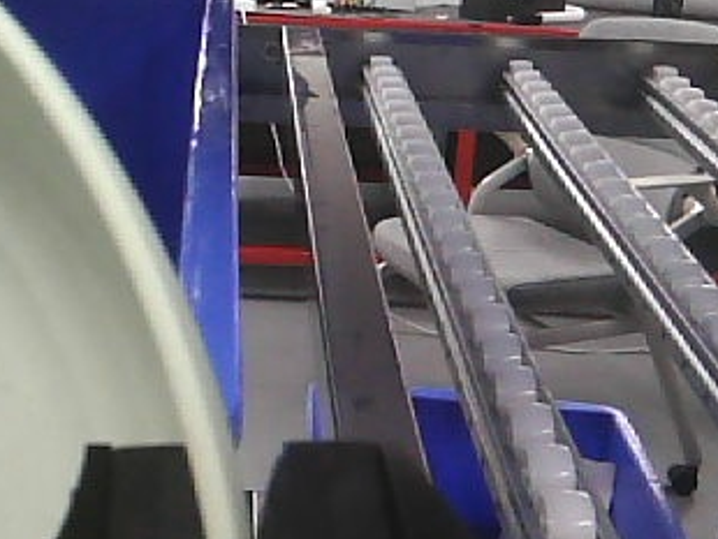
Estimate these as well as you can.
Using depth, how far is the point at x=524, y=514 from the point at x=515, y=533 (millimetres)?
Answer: 12 mm
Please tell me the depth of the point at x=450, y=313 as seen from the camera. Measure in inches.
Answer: 29.5 in
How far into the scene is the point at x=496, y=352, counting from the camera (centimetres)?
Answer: 67.7 cm
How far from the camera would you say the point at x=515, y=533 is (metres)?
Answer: 0.560 m
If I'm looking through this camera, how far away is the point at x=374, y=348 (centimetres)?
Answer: 61.0 cm
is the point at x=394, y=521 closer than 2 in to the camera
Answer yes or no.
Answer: no
